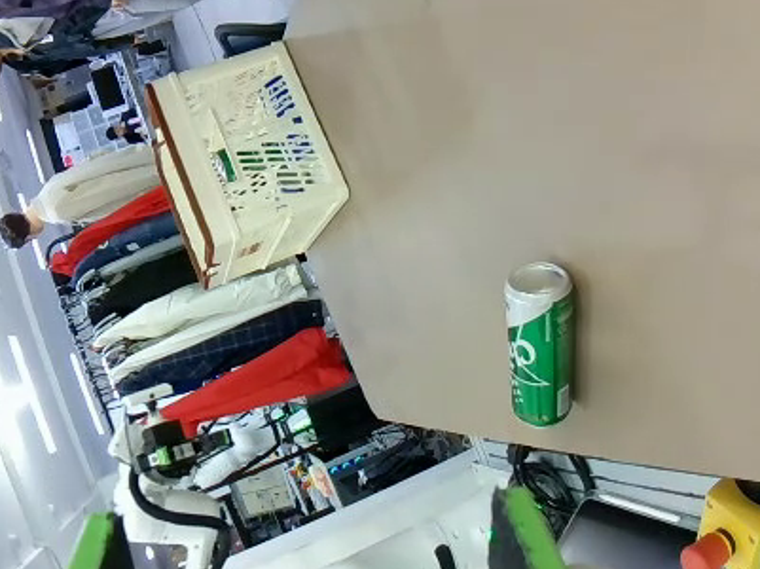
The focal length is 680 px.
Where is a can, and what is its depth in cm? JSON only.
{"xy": [539, 291], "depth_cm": 52.4}
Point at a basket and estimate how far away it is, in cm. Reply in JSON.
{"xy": [247, 167], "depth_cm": 88.0}
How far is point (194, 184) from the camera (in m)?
0.859
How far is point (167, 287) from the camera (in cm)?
229.8
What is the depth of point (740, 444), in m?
0.369
